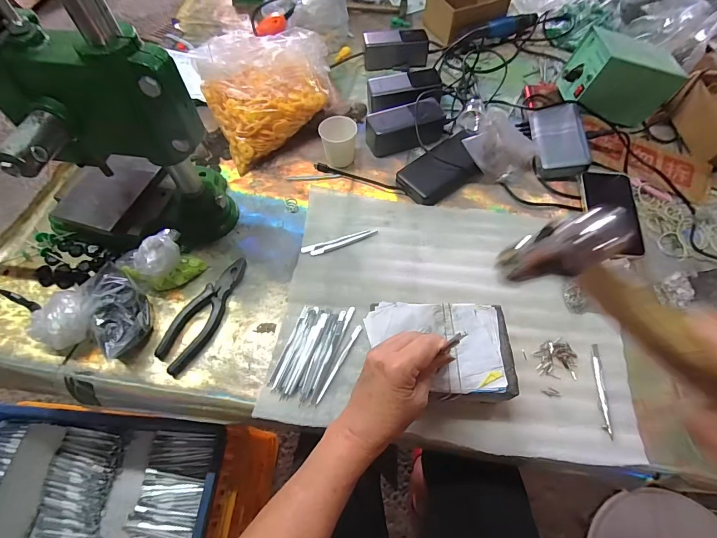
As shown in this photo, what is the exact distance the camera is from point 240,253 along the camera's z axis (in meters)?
0.52

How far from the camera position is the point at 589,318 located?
1.509 feet

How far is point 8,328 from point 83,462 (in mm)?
296

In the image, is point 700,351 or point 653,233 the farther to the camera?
point 653,233

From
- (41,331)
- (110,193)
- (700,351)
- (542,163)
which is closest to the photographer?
(700,351)

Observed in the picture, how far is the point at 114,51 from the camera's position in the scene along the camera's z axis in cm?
32.6

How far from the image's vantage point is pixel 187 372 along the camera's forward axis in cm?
44.0

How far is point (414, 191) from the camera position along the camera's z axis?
1.828 ft

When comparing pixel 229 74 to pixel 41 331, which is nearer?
pixel 41 331

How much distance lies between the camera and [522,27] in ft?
2.56

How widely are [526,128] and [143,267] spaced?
2.079 ft

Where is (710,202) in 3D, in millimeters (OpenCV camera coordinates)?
(548, -103, 553)

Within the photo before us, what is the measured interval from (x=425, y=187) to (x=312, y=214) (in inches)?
7.09

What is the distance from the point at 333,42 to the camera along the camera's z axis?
2.527 ft

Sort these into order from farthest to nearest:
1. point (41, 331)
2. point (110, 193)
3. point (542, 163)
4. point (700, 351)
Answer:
1. point (542, 163)
2. point (110, 193)
3. point (41, 331)
4. point (700, 351)

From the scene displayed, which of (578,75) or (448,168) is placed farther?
(578,75)

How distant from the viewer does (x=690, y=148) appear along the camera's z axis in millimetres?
623

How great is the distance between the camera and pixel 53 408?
0.62m

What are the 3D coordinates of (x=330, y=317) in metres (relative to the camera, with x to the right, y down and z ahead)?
(-0.035, 0.062, 0.453)

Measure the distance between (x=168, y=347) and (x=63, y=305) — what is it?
0.12 meters

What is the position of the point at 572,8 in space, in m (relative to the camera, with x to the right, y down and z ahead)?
(0.470, -0.571, 0.779)

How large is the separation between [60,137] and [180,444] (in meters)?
0.50

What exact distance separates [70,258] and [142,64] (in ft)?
1.09
